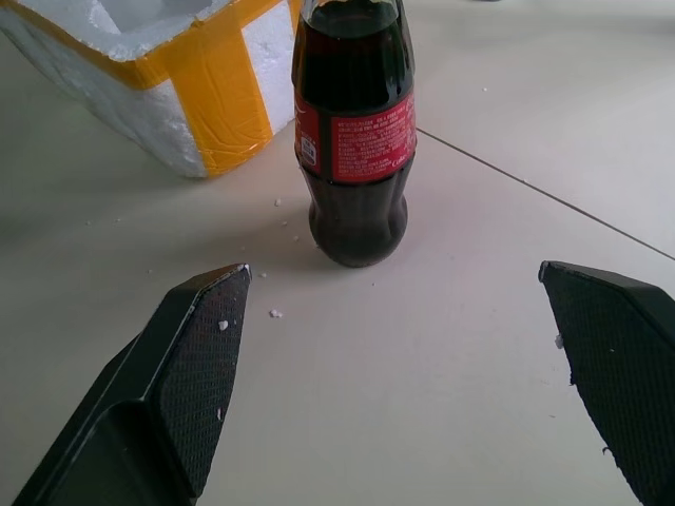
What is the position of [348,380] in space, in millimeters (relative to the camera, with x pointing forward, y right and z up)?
(203, 7, -62)

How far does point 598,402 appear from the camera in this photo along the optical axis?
80mm

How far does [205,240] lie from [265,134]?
0.09 metres

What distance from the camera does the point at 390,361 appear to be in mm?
207

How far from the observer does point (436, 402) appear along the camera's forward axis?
19.3cm

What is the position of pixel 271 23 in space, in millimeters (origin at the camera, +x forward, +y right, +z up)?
(235, -36, 130)

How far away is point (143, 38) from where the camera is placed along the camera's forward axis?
0.634 feet

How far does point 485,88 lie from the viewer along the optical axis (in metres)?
0.30

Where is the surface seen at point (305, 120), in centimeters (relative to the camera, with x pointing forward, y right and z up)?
(16.5, -1.1, 5.2)

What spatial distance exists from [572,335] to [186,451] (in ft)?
0.26

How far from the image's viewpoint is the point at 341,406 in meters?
0.20

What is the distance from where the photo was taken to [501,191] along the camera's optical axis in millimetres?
258

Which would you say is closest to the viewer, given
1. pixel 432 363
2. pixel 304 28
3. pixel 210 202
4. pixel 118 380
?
pixel 118 380

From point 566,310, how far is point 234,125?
22.0cm

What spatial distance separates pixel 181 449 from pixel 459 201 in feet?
0.73

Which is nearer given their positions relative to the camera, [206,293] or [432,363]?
[206,293]

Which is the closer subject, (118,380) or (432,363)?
(118,380)

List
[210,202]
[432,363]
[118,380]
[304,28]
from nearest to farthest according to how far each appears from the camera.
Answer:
[118,380]
[304,28]
[432,363]
[210,202]

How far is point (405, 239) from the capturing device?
0.800 feet

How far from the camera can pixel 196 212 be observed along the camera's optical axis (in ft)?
0.86

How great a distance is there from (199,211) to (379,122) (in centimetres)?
14.8

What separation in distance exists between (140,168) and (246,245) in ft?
0.34

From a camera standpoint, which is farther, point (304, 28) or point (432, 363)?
point (432, 363)
